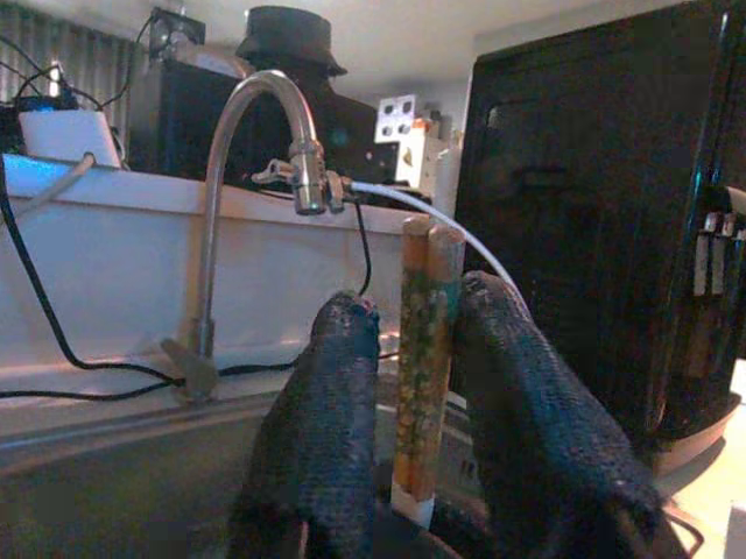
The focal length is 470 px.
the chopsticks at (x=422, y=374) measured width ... 1 cm
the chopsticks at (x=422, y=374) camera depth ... 10 cm
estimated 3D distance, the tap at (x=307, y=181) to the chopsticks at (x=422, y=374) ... 26 cm
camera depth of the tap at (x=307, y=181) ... 34 cm
